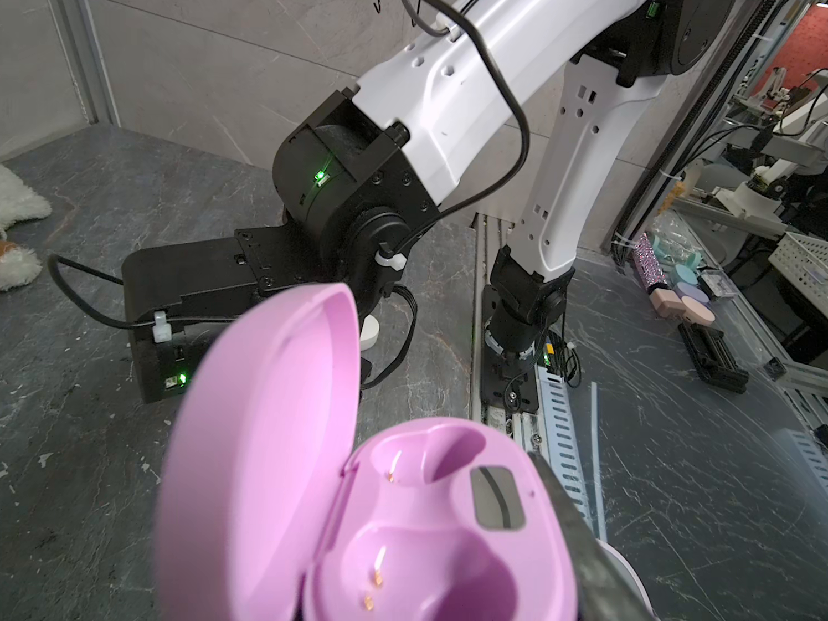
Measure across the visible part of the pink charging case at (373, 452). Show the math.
Physical size ≈ 5.8 cm
Endpoints: (167, 452), (523, 452)
Size in the image = 523 - 167 = 356 px
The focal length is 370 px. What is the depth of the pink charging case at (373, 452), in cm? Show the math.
Depth = focal length * physical size / size in the image = 370 * 5.8 / 356 = 6.0 cm
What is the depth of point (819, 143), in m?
0.628
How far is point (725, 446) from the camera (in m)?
0.485
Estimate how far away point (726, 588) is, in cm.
35.8
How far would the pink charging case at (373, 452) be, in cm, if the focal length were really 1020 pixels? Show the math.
Depth = focal length * physical size / size in the image = 1020 * 5.8 / 356 = 16.6 cm
